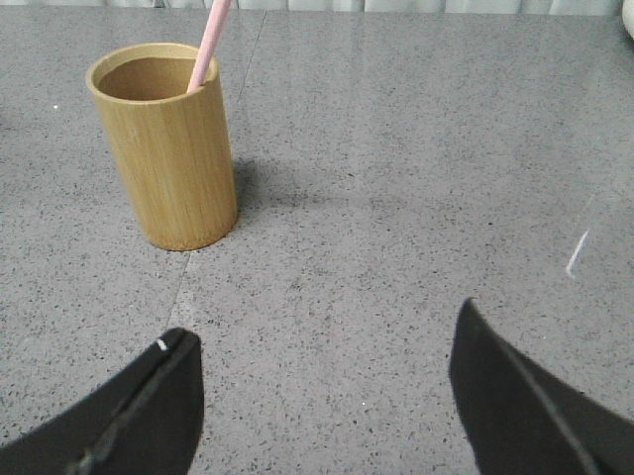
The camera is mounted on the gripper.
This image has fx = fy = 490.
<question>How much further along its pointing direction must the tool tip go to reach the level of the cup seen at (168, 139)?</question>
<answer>~20.7 centimeters.</answer>
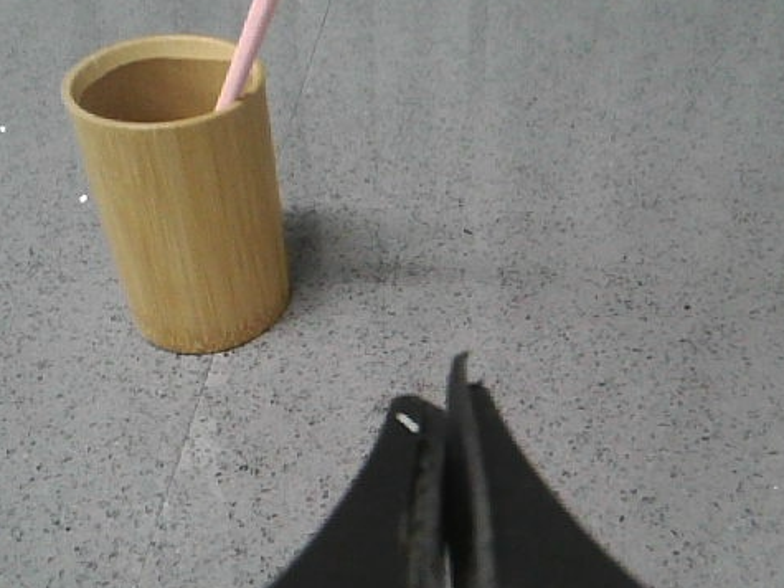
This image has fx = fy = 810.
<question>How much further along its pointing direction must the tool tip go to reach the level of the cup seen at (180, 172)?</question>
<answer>~21.7 centimeters.</answer>
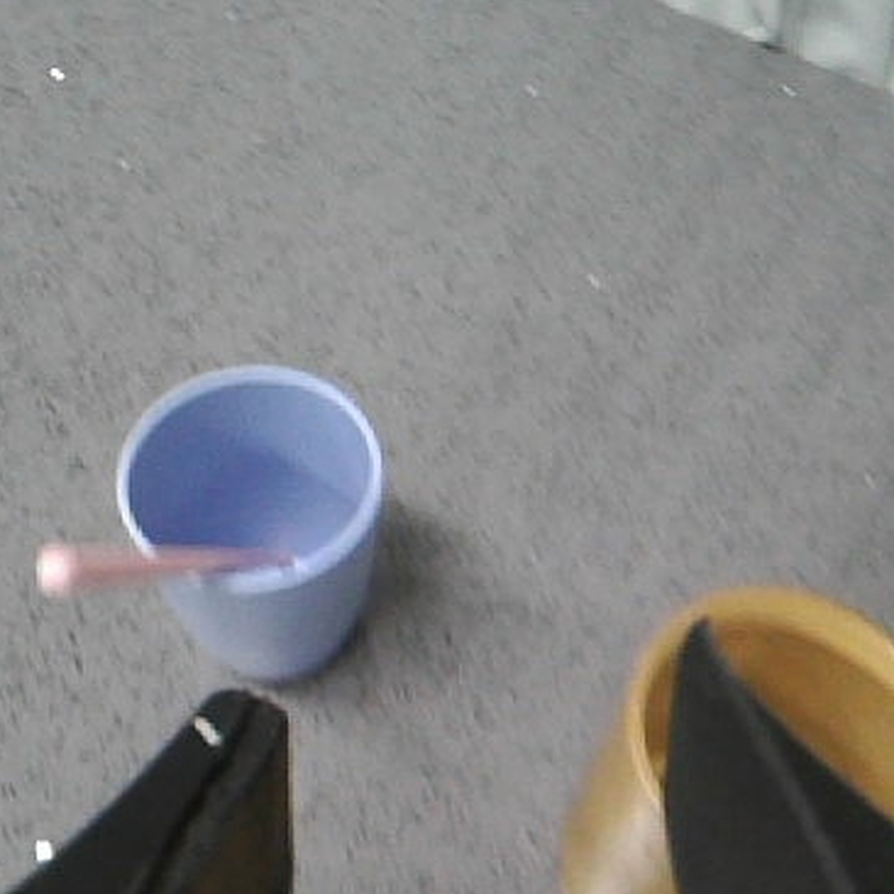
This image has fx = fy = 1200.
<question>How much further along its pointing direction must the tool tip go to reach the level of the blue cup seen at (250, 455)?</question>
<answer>~28.1 centimeters.</answer>
